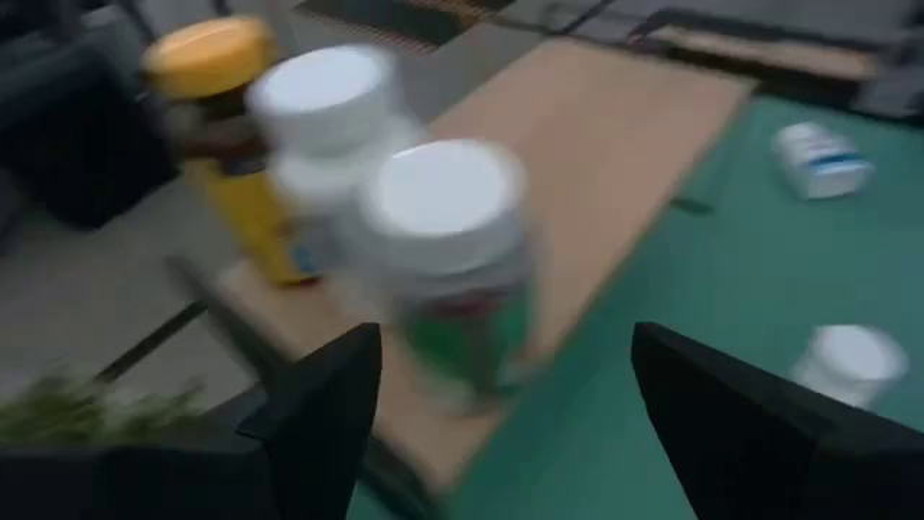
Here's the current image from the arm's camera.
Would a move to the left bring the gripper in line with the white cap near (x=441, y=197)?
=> yes
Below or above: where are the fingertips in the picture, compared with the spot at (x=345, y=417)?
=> above
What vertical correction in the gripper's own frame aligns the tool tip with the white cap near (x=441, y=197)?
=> up 2.5 cm
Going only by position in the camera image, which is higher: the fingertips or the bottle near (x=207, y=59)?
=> the bottle near (x=207, y=59)
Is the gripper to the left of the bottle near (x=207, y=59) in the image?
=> no
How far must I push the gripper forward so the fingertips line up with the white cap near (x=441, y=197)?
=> around 4.9 cm
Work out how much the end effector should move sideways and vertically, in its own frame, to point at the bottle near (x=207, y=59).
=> left 11.7 cm / up 6.9 cm
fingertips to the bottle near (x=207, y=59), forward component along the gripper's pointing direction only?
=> around 11.1 cm
